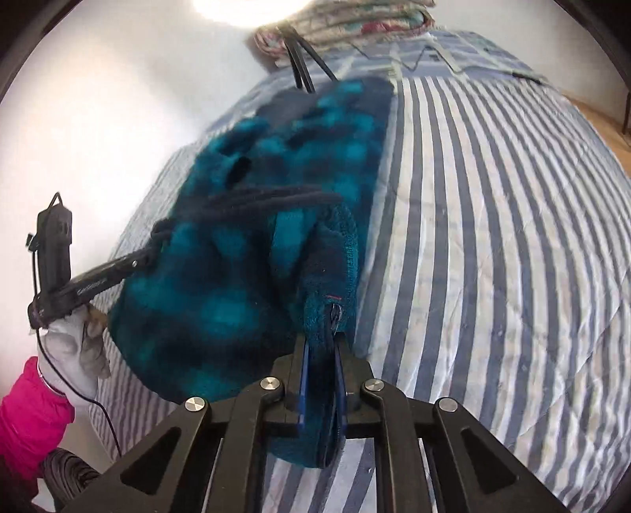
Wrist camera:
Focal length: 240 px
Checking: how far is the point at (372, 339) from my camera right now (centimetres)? Around 15.1 cm
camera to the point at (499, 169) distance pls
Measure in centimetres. Around 17.3 cm
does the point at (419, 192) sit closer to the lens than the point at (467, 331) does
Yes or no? No
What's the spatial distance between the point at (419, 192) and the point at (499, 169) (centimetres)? Around 9.5 cm
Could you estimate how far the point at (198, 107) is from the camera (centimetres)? Around 63.6 cm
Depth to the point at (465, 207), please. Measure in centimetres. Around 17.0 cm
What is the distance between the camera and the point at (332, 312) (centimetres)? Around 11.9 cm
